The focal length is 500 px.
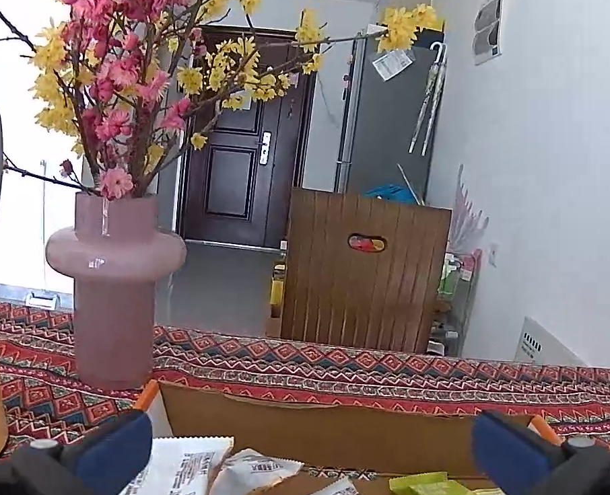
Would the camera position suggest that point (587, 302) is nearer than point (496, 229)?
Yes

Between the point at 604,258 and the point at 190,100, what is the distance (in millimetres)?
1174

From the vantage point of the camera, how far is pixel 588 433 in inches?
19.37

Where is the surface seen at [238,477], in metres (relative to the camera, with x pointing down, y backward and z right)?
(0.140, -0.283, -0.041)

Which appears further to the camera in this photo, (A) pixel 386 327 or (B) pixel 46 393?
(A) pixel 386 327

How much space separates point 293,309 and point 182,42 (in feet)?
2.81

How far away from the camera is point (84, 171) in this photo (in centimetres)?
45.1

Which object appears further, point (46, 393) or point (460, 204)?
point (460, 204)

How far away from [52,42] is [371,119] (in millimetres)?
2852

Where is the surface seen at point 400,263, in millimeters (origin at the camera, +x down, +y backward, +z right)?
(37, -1212, 231)

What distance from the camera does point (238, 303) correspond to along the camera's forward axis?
322.3 cm

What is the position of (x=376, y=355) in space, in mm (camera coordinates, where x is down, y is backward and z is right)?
(147, -673, 97)

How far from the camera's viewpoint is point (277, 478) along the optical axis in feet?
0.97

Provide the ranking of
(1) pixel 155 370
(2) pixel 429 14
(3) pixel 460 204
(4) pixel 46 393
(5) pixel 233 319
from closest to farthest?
(2) pixel 429 14
(4) pixel 46 393
(1) pixel 155 370
(3) pixel 460 204
(5) pixel 233 319

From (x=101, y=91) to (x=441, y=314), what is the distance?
1.94 metres

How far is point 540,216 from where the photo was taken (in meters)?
1.57

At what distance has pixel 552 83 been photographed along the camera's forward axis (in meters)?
1.53

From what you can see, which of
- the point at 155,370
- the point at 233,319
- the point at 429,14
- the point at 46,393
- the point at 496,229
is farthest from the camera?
the point at 233,319

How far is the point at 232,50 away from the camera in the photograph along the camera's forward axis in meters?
0.51

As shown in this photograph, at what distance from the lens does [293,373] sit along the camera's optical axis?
59.0 centimetres

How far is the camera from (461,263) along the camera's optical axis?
6.936 feet

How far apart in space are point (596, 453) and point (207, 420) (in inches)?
13.66

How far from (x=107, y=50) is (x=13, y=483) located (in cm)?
36.0
